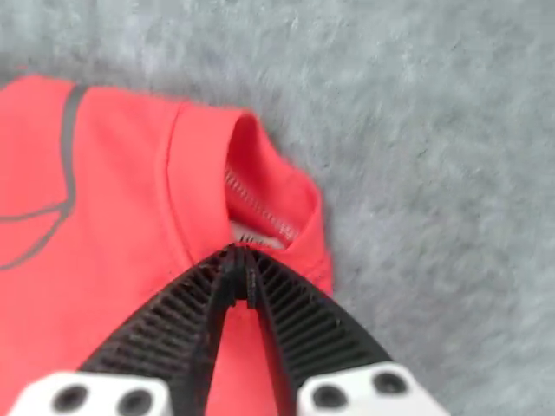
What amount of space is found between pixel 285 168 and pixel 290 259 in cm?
3.3

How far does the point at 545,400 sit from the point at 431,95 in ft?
0.501

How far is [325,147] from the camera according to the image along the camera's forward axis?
144 mm

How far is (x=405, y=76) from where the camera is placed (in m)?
0.137

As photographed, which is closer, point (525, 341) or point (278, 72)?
point (278, 72)

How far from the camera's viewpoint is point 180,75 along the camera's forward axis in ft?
0.444

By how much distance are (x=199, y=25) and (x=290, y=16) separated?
3.0 centimetres

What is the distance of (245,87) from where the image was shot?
0.449 feet

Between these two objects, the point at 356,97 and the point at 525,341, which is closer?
the point at 356,97

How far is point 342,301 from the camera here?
0.163m

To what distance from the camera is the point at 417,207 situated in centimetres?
15.2

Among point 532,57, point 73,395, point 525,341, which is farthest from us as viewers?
point 525,341

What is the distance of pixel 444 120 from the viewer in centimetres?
14.2

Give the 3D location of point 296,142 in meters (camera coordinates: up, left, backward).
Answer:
(0.022, -0.009, -0.143)

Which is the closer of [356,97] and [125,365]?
[125,365]

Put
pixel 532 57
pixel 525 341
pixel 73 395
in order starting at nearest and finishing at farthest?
pixel 73 395 → pixel 532 57 → pixel 525 341

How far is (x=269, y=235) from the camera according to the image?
146mm

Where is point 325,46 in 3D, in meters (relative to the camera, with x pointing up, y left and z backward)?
(0.053, -0.018, -0.133)

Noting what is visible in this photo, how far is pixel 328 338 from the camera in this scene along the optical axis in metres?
0.090

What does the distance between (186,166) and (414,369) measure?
0.432ft

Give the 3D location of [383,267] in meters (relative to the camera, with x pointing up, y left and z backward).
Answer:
(-0.026, -0.045, -0.159)

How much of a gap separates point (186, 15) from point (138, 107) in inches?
1.34

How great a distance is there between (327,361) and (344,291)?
0.263ft
